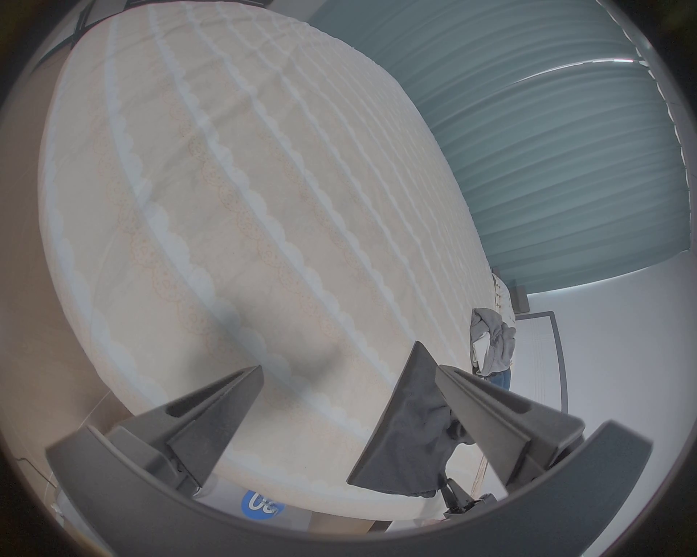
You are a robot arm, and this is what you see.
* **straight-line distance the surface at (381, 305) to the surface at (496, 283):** 1.400m
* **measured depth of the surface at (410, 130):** 0.549m
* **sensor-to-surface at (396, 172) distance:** 0.356m
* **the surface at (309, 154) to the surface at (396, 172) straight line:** 0.225m
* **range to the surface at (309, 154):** 0.202m
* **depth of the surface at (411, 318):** 0.280m
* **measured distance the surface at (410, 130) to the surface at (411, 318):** 0.667m
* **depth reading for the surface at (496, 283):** 1.159m
